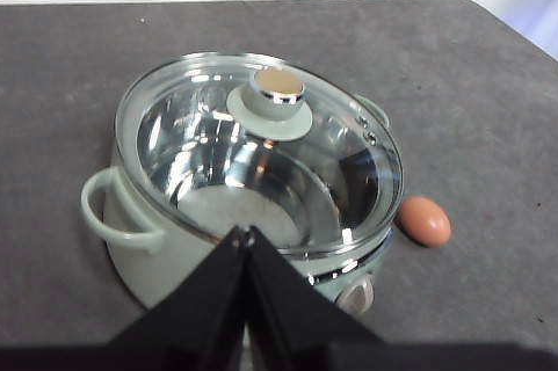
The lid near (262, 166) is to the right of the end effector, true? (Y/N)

Y.

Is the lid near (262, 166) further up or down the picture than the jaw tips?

Up.

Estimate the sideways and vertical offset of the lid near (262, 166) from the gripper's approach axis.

0.7 in right, then 5.5 in down.

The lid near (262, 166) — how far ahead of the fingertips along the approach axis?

14.5 in.

